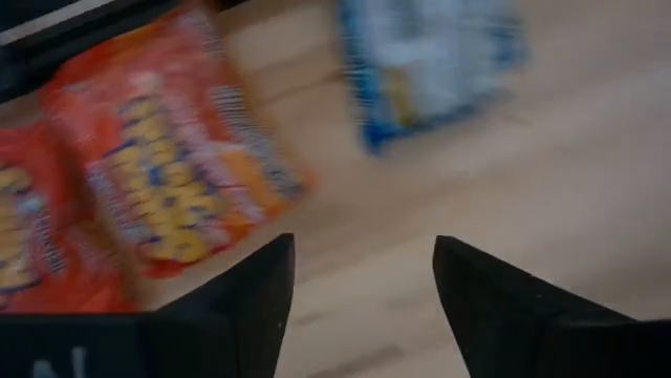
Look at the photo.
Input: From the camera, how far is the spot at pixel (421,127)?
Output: approximately 196 millimeters
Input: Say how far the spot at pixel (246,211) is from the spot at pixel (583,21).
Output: approximately 232 millimeters
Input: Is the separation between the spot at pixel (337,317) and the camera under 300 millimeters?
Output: yep
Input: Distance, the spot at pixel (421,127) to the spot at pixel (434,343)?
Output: approximately 135 millimeters
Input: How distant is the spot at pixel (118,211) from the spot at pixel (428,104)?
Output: approximately 175 millimeters
